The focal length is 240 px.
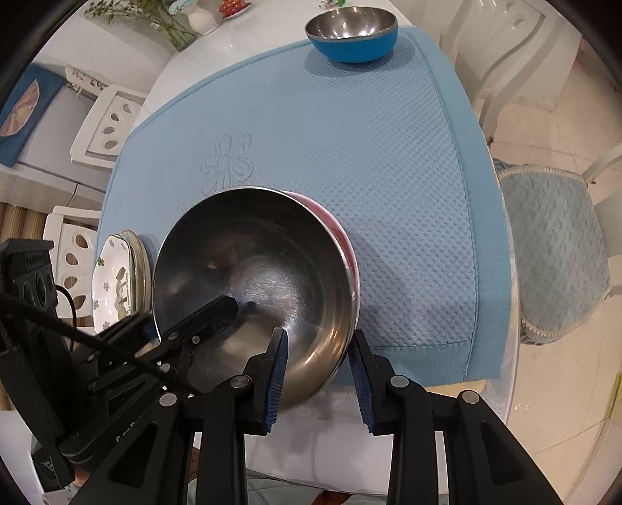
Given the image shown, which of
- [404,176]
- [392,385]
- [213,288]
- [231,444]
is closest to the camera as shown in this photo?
[231,444]

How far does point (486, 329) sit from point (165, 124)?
23.73 inches

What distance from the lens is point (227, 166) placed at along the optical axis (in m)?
0.266

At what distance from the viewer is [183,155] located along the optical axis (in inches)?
11.99

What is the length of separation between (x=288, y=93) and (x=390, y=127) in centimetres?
15.0

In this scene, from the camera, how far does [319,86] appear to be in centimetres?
23.3

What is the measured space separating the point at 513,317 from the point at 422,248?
4.15 inches

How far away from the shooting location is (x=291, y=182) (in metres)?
0.231

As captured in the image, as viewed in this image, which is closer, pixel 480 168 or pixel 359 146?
pixel 480 168

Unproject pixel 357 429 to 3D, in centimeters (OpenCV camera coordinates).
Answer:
(4.2, 14.6, 18.9)

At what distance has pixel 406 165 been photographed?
19.1 cm

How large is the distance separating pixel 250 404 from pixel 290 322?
86 millimetres

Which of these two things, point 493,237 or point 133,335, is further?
point 493,237

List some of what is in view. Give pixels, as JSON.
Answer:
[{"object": "cushioned chair", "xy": [551, 248]}]

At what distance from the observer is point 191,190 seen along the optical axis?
0.284 metres

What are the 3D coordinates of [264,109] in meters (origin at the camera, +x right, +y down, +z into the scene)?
(-0.064, -0.219, 0.258)

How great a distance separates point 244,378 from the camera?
77mm

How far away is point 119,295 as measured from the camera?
0.297 metres
